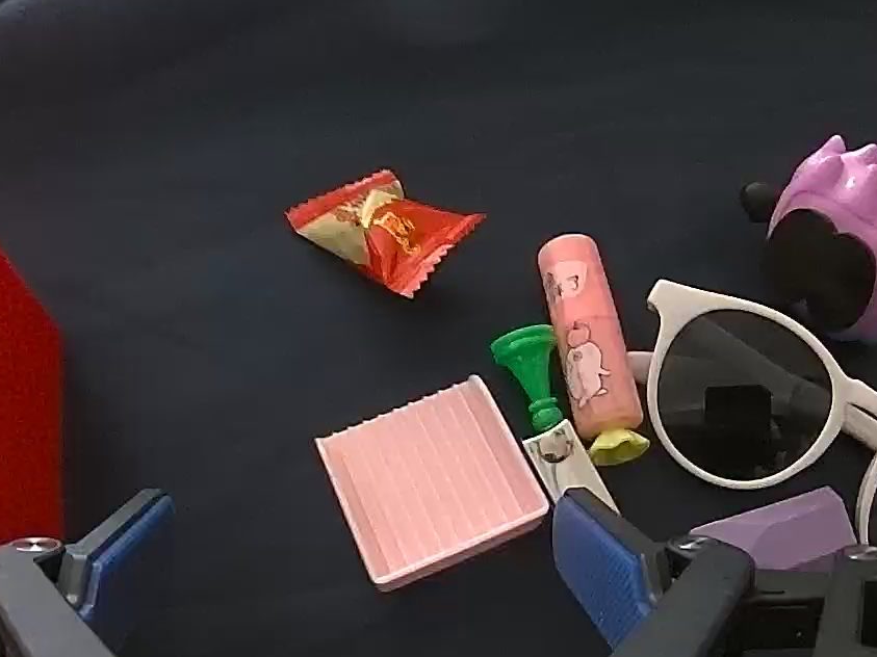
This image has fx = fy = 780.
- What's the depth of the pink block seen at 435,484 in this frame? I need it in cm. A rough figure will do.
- It's roughly 17 cm from the lens.
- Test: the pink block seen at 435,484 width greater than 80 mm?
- No
